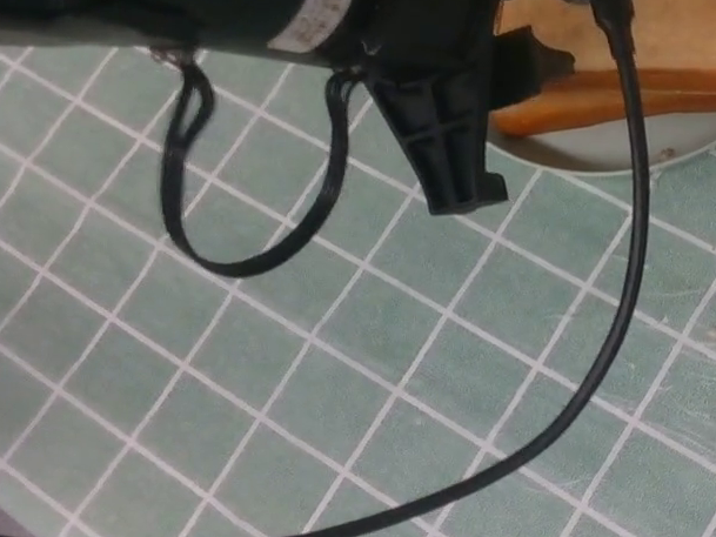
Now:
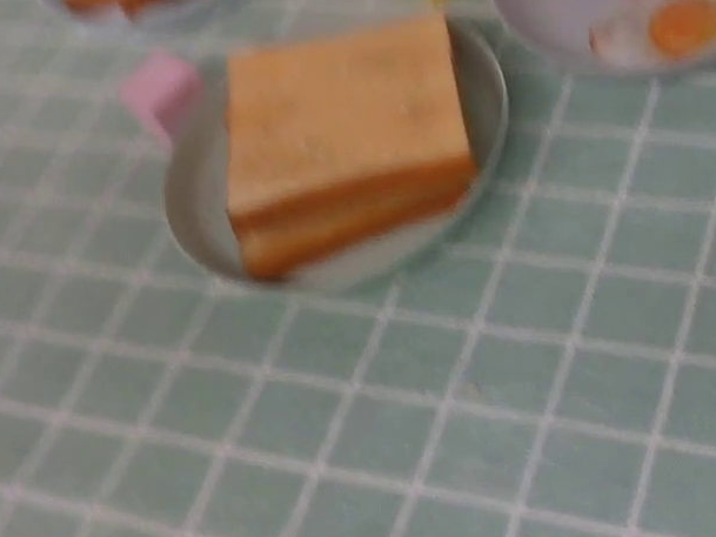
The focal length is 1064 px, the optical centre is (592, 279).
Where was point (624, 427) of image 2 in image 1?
out of view
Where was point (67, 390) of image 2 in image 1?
[300, 192]
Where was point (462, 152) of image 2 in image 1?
out of view
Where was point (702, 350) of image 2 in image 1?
out of view
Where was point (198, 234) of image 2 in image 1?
hidden
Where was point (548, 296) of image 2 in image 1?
out of view
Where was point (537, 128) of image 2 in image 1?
out of view
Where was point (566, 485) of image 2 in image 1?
out of view
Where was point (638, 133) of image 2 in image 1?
out of view
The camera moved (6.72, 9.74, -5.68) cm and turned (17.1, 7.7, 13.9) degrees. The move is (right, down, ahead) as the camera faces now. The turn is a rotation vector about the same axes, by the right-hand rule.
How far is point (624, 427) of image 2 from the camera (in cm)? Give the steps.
Same point in image 1: out of view, so can't triangulate
Depth by eye ≈ 45.6 cm
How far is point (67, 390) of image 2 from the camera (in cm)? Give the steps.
Same point in image 1: (300, 192)
Lens distortion: small
Corrected for the turn = (300, 192) rotated by (-17.1, -7.7, -13.9) degrees = (154, 613)
Parallax in y = 613 - 390 = 223 px
Pixels from centre = 613 - 279 = 334 px
Depth = (focal length · move down - pixels from centre · move ahead) / parallax = (1064 · 9.74 - 334 · (-5.68)) / 223 = (10363.36 - (-1897.12)) / 223 = 12260.48 / 223 = 55.0 cm
